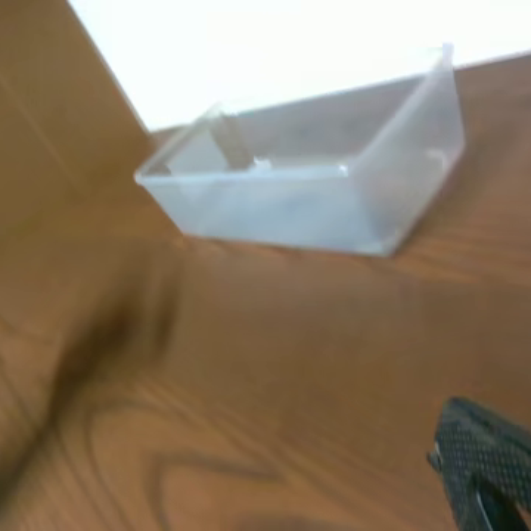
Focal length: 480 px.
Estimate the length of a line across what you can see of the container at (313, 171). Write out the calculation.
Physical size ≈ 31.8 cm
Edge pixels: (168, 216), (463, 138)
Size in pixels = √((463 - 168)² + (216 - 138)²) = 305 px
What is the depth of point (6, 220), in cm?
101.2
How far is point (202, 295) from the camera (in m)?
0.491
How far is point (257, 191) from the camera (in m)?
0.421
